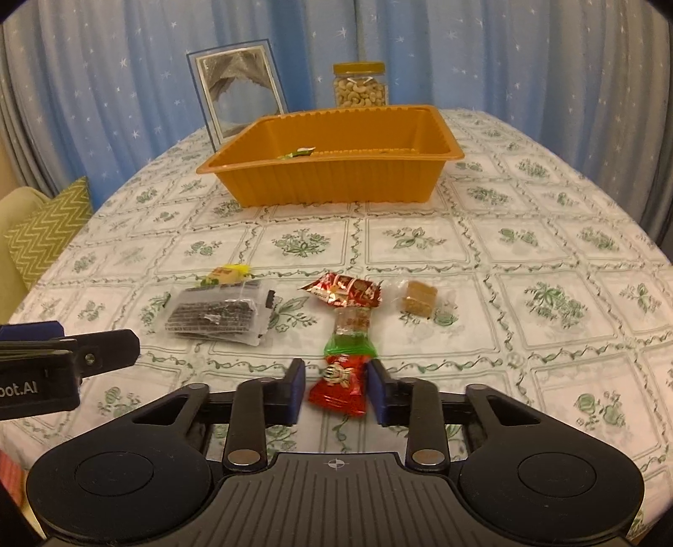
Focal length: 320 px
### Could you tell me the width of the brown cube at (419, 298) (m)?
0.020 meters.

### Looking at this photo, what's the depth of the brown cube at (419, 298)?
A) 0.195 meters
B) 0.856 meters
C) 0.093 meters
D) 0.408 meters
A) 0.195 meters

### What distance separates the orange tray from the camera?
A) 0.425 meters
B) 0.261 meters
B) 0.261 meters

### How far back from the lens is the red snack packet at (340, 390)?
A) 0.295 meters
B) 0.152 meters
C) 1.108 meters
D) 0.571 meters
B) 0.152 meters

